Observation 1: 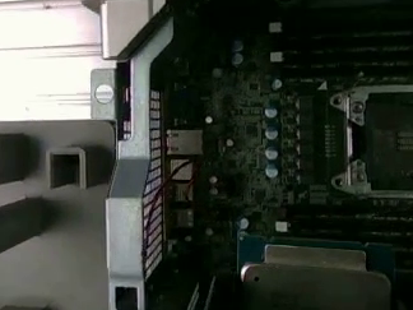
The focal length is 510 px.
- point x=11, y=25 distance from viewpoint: 40.1 cm.
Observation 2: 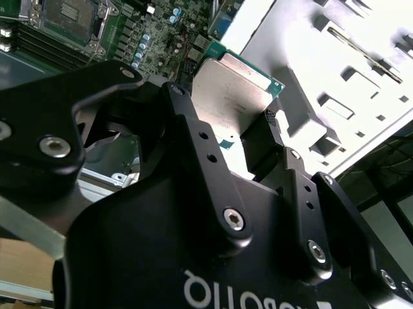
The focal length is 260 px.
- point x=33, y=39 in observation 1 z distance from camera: 39.9 cm.
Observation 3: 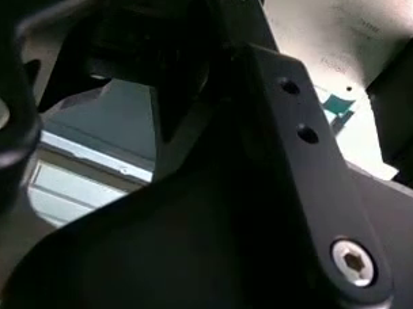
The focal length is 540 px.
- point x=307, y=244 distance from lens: 6.6 cm.
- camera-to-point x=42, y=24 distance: 8.6 cm.
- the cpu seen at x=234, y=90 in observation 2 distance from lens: 14.2 cm.
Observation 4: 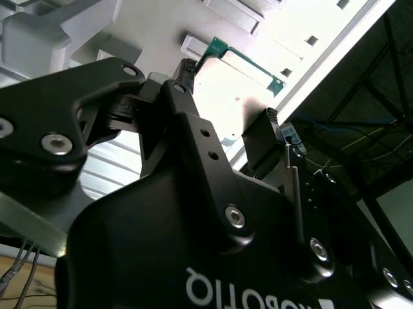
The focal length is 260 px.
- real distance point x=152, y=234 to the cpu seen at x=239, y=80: 10.3 cm.
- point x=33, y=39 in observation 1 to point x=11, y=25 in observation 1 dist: 2.4 cm.
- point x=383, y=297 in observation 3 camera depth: 6.5 cm.
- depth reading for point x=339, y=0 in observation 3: 13.8 cm.
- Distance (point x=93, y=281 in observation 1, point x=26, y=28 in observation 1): 21.2 cm.
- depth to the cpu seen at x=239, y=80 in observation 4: 14.0 cm.
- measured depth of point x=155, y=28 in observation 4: 25.3 cm.
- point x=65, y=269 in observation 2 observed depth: 5.6 cm.
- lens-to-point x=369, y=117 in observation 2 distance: 41.2 cm.
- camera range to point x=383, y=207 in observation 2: 162.5 cm.
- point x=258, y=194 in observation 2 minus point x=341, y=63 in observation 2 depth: -25.7 cm.
